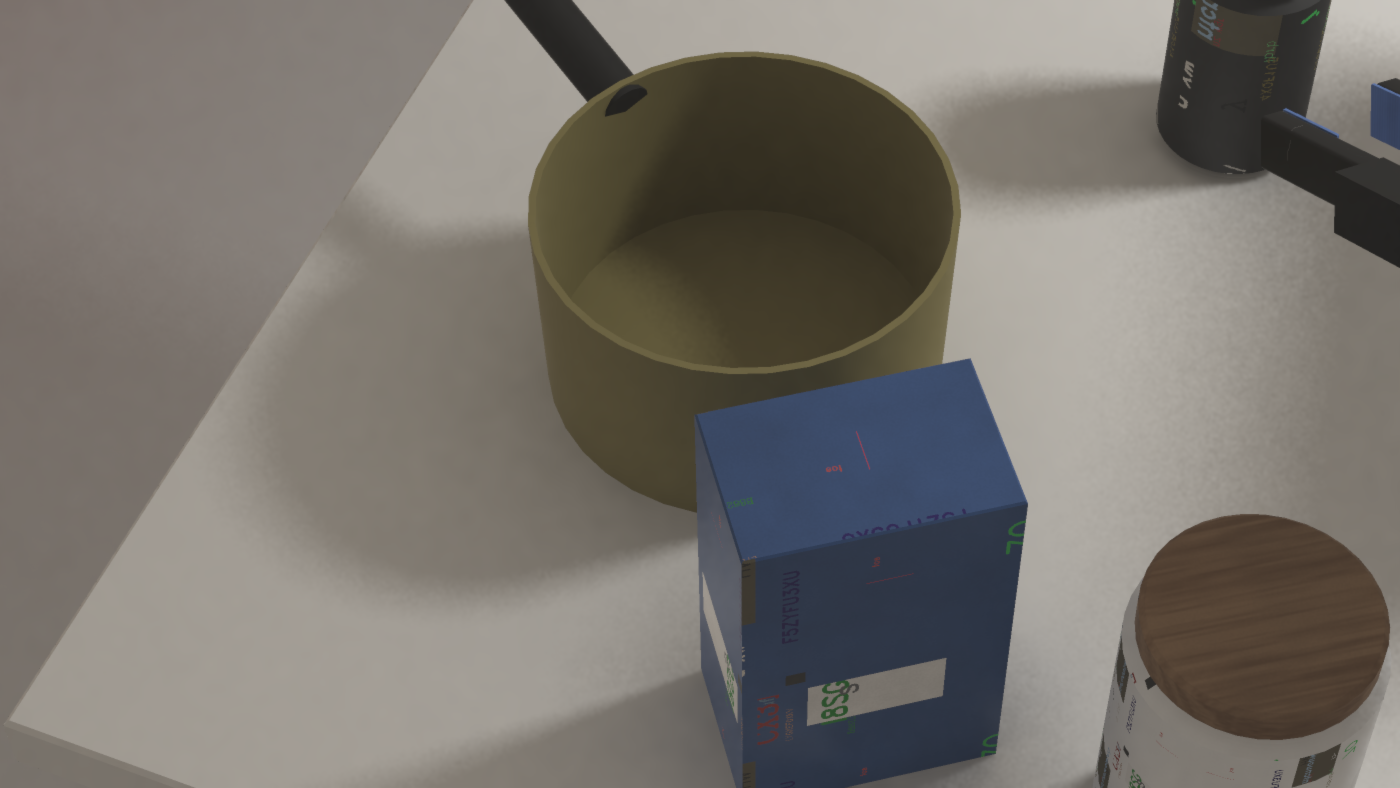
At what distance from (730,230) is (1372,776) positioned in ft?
1.184

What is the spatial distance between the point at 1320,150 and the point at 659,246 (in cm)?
34.2

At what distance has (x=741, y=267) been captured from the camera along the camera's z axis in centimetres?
121.0

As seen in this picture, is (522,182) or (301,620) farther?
(522,182)

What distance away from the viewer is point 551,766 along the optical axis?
106.3 cm

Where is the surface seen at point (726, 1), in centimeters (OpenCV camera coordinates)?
(1.2, -18.3, 131.6)

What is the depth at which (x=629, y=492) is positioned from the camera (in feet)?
3.746

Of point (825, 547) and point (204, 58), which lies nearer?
point (825, 547)

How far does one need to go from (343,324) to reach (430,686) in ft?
0.614

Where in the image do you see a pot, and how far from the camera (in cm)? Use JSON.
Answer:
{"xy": [726, 242], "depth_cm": 121.9}

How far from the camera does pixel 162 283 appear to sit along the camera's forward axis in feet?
7.352

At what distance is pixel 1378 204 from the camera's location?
92.4 centimetres

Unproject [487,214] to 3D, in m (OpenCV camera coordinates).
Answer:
(-0.093, -0.078, 1.236)

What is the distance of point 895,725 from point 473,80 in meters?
0.408

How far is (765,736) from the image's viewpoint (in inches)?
39.84

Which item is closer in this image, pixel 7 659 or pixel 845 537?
pixel 845 537

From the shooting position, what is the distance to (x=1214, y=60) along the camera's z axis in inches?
46.80

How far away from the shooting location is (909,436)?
0.954 meters
